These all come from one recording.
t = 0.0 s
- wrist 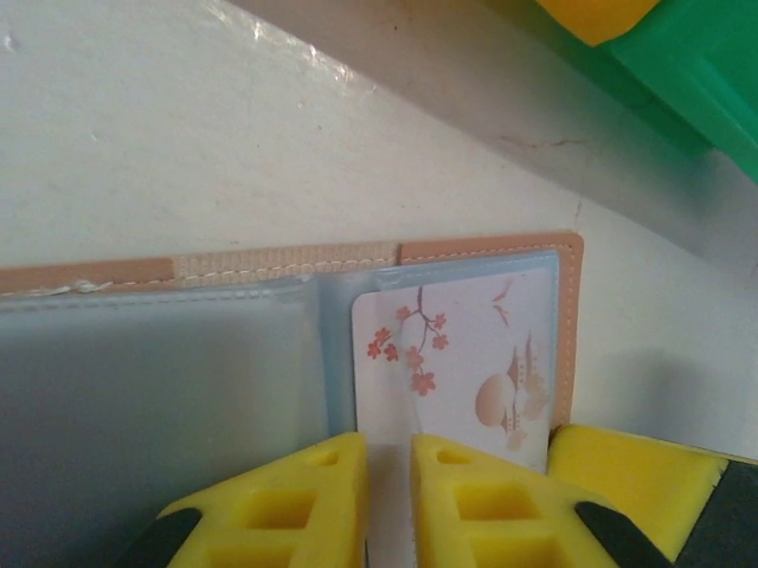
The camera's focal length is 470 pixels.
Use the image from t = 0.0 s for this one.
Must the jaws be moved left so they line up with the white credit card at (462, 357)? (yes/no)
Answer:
No.
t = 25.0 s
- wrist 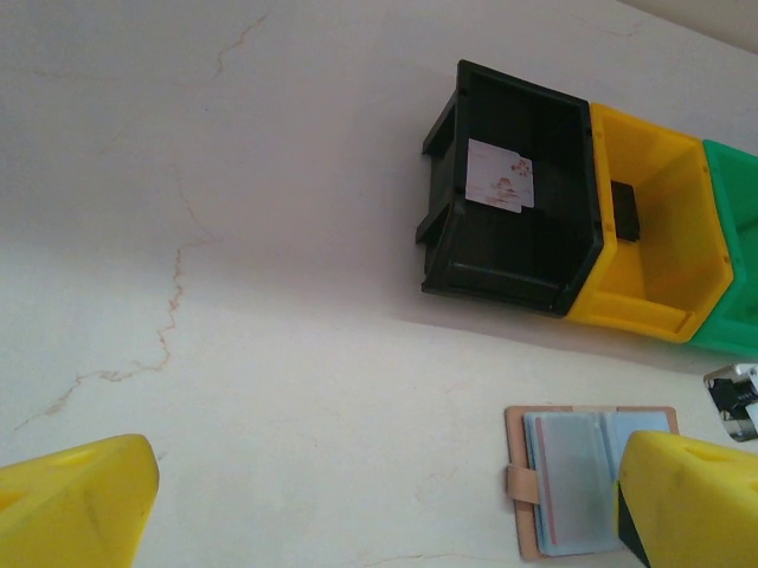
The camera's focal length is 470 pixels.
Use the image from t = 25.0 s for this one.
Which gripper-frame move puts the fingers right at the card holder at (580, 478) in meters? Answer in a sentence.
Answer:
Head 0.146 m right, 0.207 m down and 0.178 m forward.
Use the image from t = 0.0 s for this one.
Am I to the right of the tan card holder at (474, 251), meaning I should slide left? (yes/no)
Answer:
No.
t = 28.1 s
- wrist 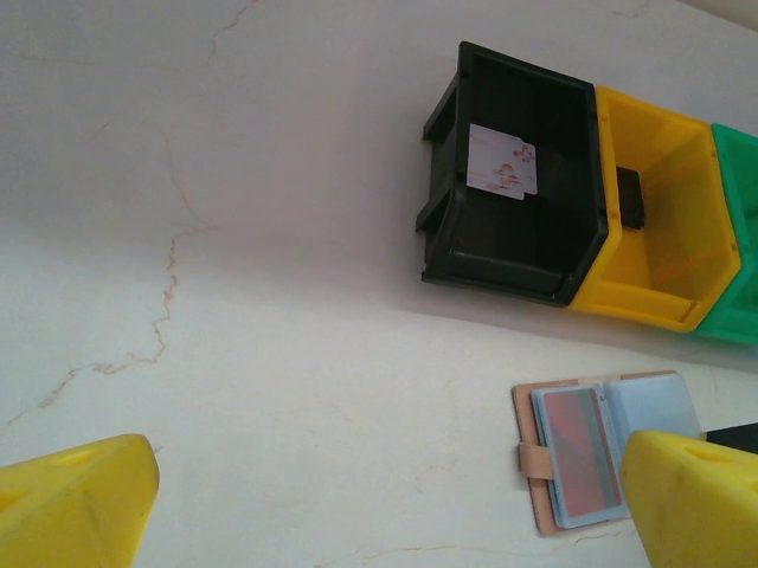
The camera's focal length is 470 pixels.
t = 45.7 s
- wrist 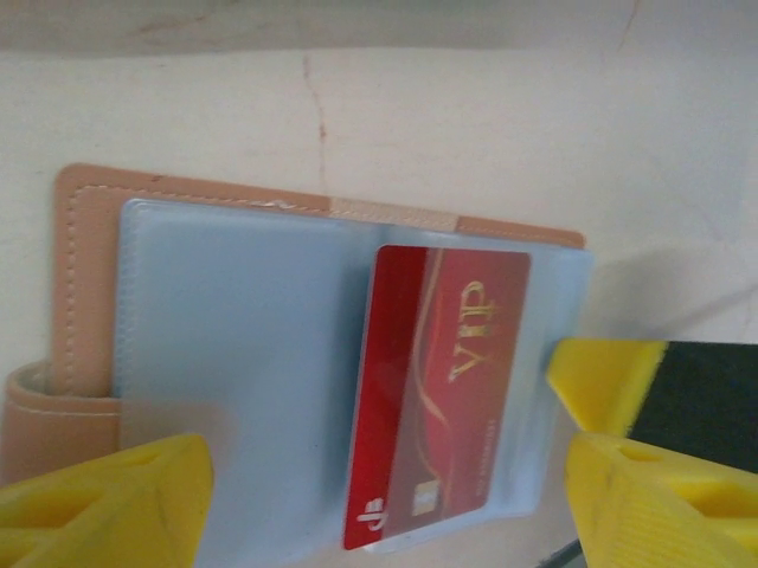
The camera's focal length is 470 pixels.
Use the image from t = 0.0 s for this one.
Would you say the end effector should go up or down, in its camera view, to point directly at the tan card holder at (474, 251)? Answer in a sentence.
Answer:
Move up in the image.
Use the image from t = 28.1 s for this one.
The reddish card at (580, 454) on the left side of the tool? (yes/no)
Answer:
No.
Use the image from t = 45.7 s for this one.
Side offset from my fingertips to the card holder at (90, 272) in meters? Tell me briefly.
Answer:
Close to 0.063 m left.
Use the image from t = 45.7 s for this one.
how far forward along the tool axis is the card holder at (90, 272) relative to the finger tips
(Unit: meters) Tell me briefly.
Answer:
0.019 m along the approach axis.
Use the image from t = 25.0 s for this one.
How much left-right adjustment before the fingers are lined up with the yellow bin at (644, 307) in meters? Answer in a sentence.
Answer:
I'd say 0.207 m right.
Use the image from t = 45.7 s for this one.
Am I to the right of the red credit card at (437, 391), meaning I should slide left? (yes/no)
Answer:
No.
